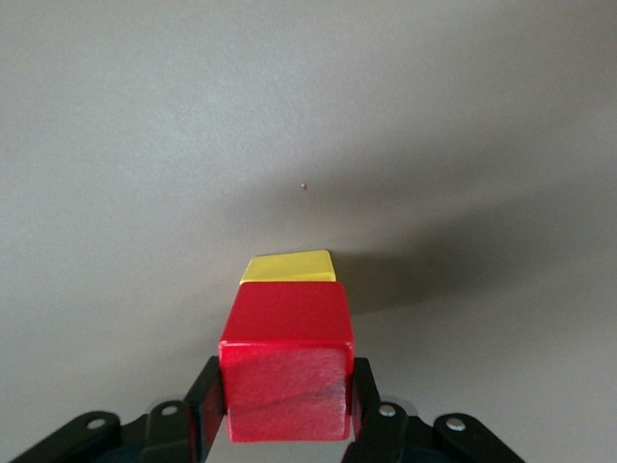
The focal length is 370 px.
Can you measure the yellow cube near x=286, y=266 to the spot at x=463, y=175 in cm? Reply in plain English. It comes to 12.4 centimetres.
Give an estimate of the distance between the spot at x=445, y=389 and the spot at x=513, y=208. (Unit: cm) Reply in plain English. My estimate is 13.4 centimetres.
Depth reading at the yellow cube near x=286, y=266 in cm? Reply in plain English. Approximately 21.6 centimetres.
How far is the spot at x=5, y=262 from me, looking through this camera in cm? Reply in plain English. Roughly 23.4 centimetres.
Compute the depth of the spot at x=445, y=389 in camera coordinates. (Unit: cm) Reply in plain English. Close to 26.6 centimetres.
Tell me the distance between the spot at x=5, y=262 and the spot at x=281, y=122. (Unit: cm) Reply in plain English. It's about 19.5 centimetres.
